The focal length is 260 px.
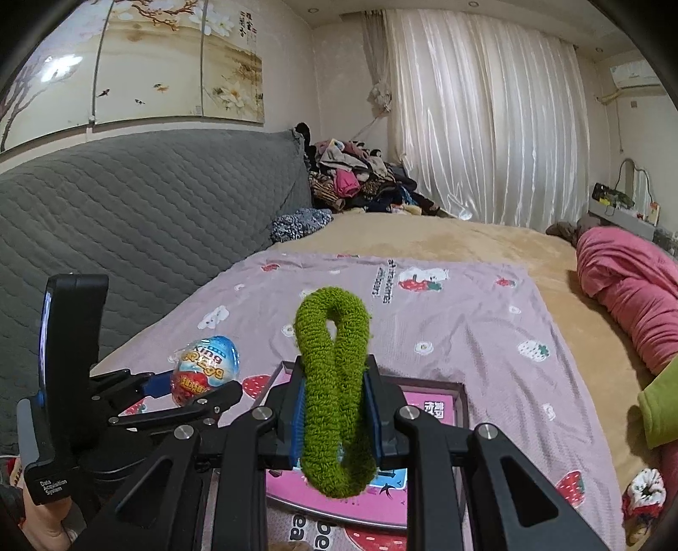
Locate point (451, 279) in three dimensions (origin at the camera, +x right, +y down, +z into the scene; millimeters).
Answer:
(325, -47, 685)

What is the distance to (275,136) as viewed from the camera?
4.554 ft

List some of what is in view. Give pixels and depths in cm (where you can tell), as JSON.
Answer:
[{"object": "fuzzy green hair scrunchie", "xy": [333, 390], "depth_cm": 9.4}, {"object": "tray", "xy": [428, 403], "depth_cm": 35.7}, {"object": "small scrunchie", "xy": [644, 494]}]

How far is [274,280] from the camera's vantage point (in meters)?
0.75

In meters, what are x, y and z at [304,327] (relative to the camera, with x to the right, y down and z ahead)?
(-0.014, 0.014, 0.113)

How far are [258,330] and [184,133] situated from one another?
0.88m

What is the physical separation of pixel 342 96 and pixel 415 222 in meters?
1.81

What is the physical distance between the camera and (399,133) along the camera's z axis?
2.04 meters

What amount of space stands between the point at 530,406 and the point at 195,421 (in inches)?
17.53

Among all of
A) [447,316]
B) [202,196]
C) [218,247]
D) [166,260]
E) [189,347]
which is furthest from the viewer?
[218,247]

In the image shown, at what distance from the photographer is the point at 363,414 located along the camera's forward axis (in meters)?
0.09

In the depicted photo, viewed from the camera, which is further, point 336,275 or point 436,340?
point 336,275

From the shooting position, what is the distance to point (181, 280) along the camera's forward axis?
2.449 ft

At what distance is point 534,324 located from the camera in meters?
0.47

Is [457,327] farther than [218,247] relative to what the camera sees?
No

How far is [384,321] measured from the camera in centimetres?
54.4

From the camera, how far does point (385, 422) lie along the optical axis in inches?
2.81

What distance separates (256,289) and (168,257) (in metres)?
0.33
